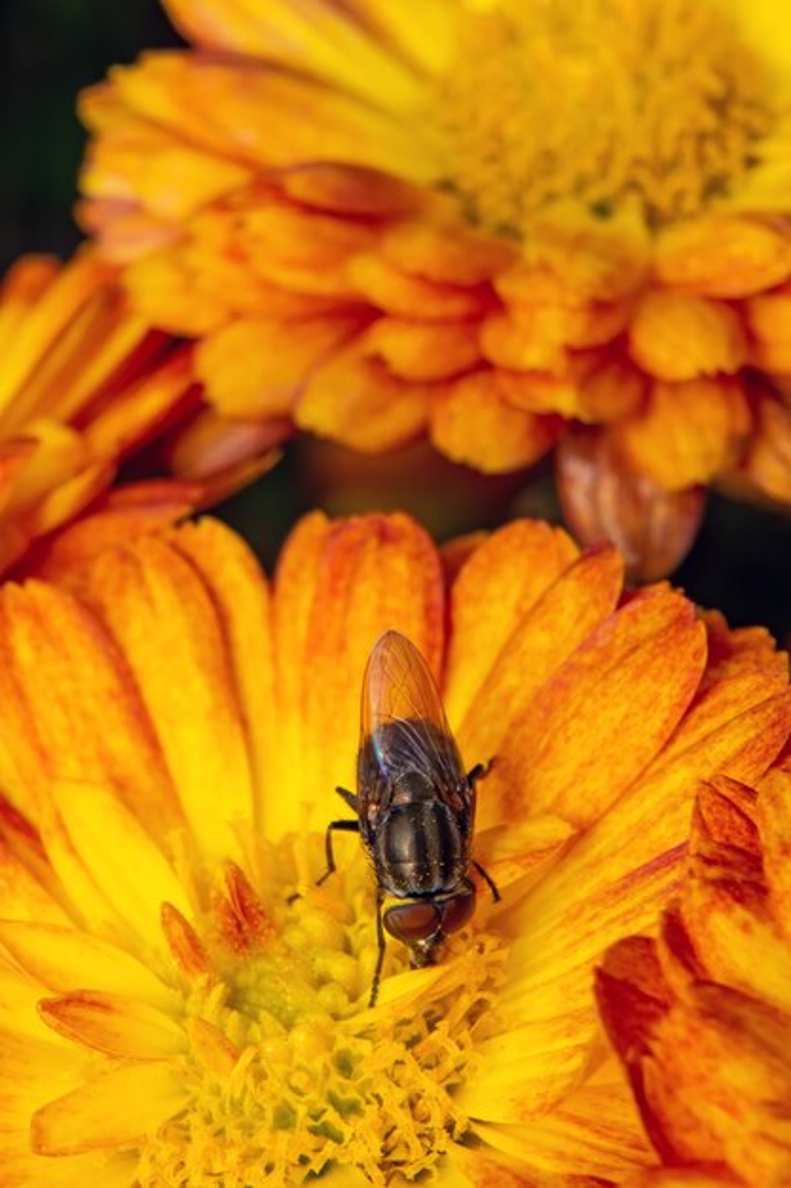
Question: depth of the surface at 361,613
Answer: about 10 cm

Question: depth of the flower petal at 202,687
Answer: about 10 cm

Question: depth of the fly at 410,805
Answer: about 9 cm

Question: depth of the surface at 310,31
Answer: about 12 cm

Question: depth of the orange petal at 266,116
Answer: about 11 cm

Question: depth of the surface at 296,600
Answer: about 10 cm

